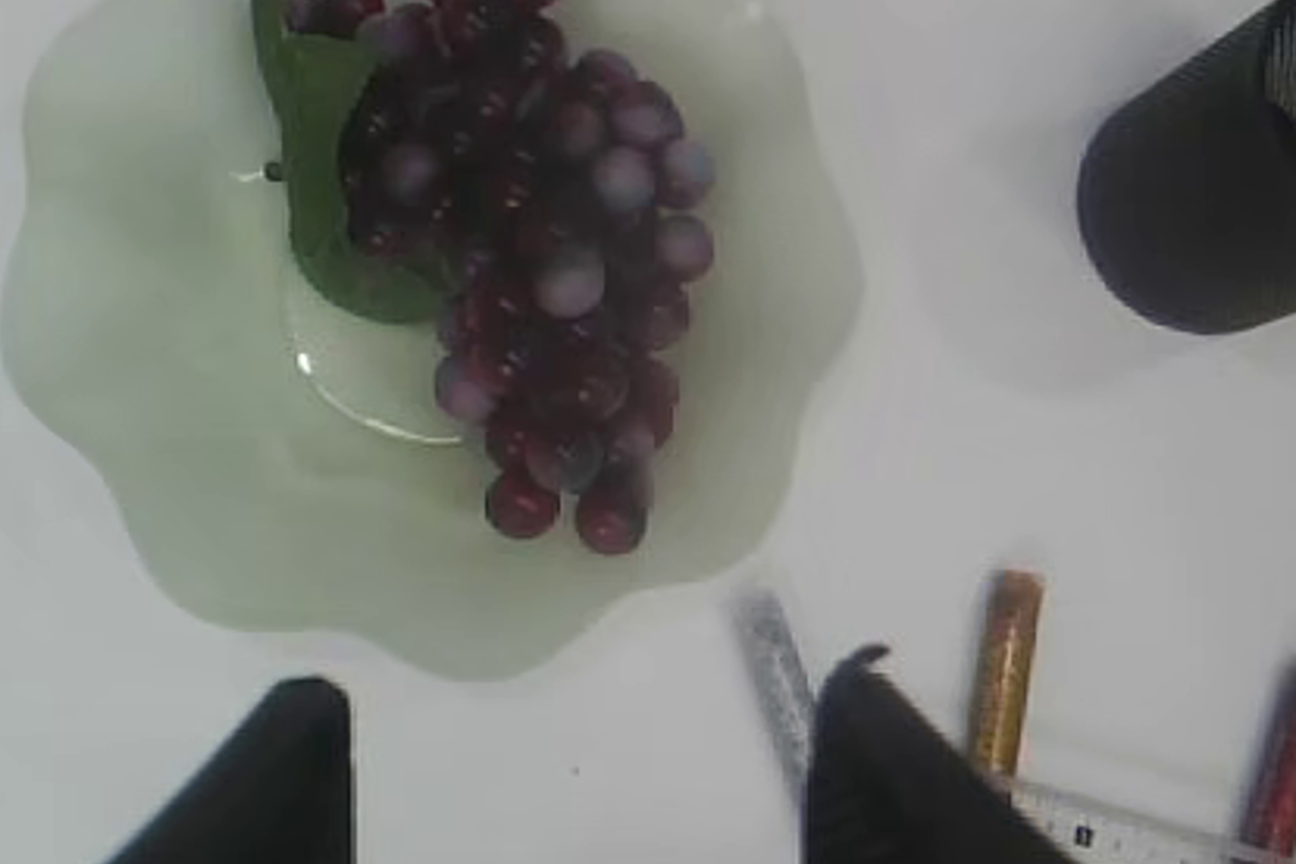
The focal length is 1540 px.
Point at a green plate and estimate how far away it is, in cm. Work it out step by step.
Position in the image: (114, 367)
Opposite edges: (27, 162), (847, 352)
Size in the image = √((847 - 27)² + (352 - 162)²) = 842 px
Real size ≈ 21.4 cm
Distance from the camera = focal length × real size / size in the image = 1540 × 21.4 / 842 = 39.1 cm
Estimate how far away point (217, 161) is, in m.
0.43
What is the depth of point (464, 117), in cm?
39.8
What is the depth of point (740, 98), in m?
0.41
